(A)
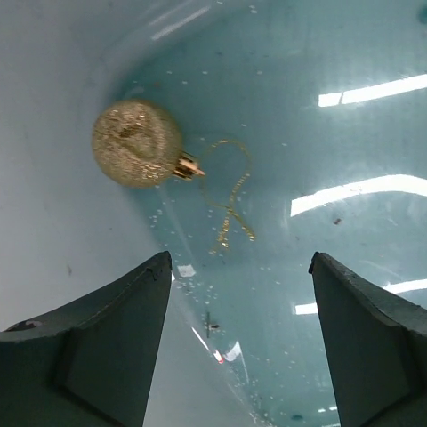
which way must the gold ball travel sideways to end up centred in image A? Right.
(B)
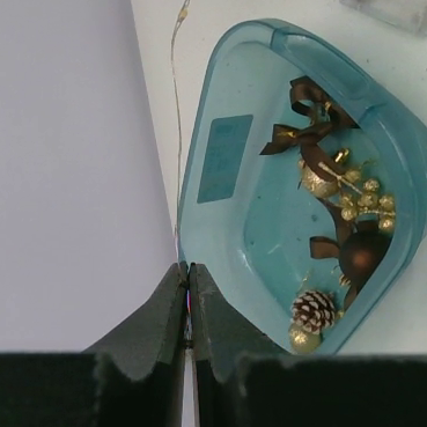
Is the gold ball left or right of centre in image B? Right.
